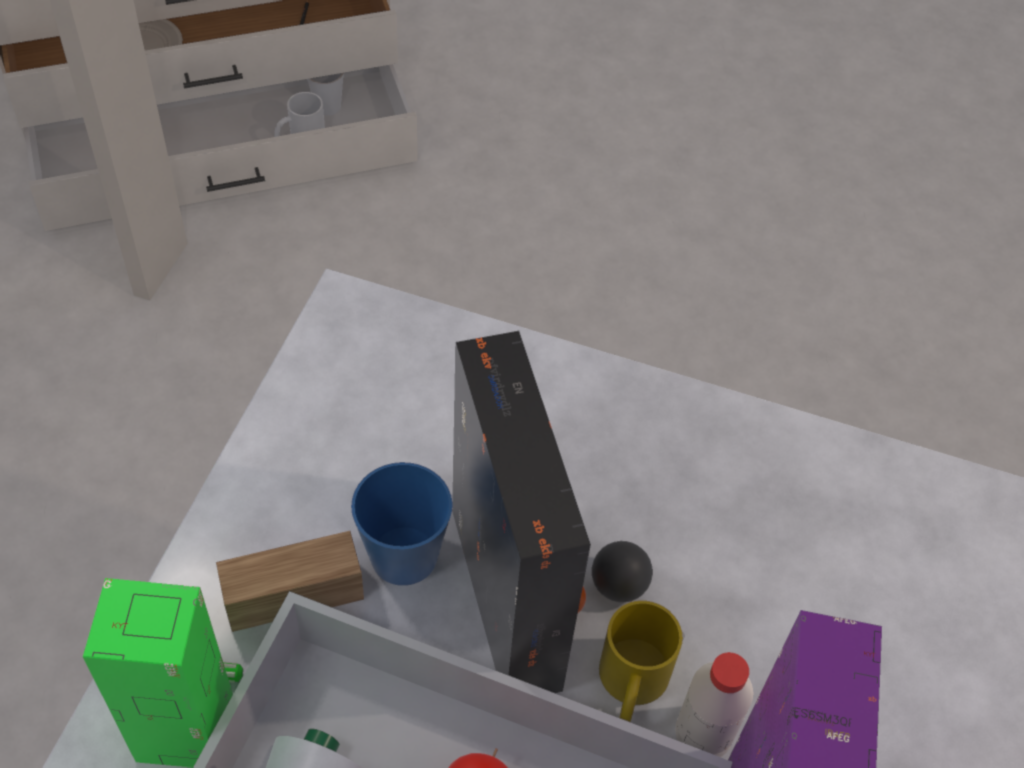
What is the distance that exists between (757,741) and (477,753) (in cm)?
24.6

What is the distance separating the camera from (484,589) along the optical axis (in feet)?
3.918

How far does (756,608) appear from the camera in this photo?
1268 mm

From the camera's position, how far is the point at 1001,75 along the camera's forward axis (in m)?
2.931

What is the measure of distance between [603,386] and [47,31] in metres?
1.543

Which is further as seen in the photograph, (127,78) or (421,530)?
(127,78)

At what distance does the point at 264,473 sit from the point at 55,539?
986mm

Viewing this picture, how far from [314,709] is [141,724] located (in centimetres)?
16.3

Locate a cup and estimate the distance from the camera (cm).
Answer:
[402, 520], 128.9 cm

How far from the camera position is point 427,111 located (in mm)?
2785

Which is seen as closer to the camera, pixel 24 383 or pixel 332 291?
pixel 332 291

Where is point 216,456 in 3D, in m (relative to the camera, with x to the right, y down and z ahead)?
(-0.497, 0.122, 2.276)

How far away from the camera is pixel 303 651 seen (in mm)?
1219

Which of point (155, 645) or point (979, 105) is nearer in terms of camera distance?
point (155, 645)

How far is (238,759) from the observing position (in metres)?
1.159

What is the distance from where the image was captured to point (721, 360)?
2443 mm

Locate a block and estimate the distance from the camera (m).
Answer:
(288, 572), 1.208 m

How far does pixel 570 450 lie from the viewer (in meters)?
1.362

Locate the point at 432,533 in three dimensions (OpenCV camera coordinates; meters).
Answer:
(-0.075, 0.141, 1.279)
